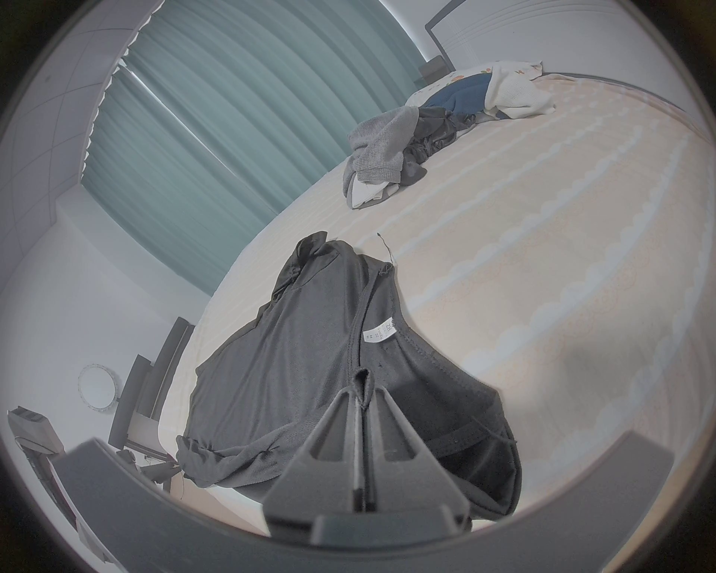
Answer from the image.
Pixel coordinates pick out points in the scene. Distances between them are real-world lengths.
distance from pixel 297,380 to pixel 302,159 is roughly 159.8 cm
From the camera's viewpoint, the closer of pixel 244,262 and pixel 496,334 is pixel 496,334.
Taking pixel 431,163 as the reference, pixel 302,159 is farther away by 98.0 cm.
